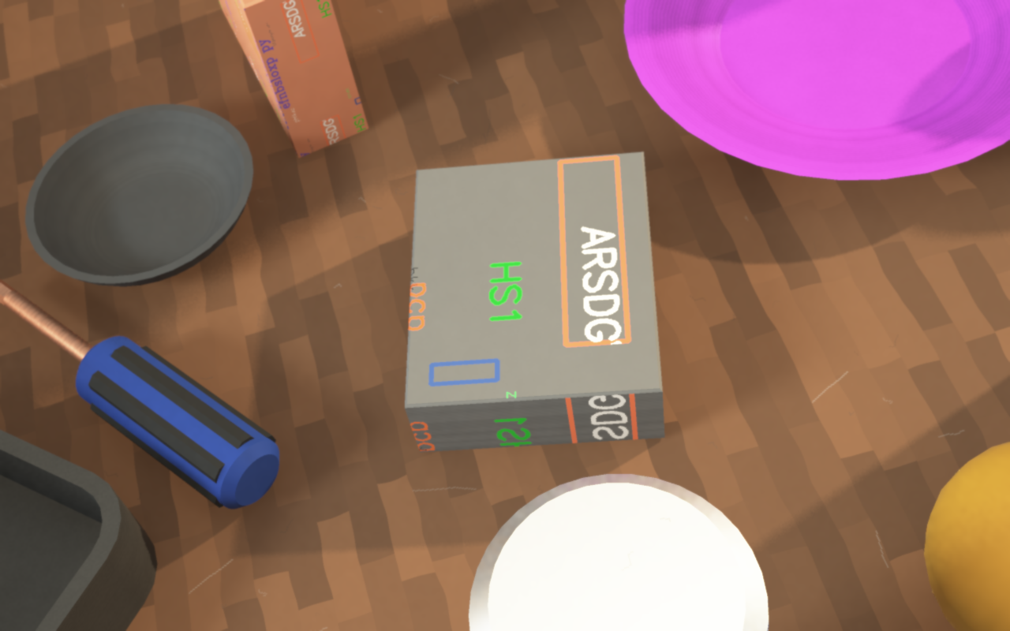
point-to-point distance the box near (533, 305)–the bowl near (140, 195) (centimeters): 16.5
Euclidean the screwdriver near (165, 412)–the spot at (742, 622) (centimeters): 22.5
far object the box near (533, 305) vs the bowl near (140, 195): bowl
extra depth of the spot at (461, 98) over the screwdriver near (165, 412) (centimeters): 9.3
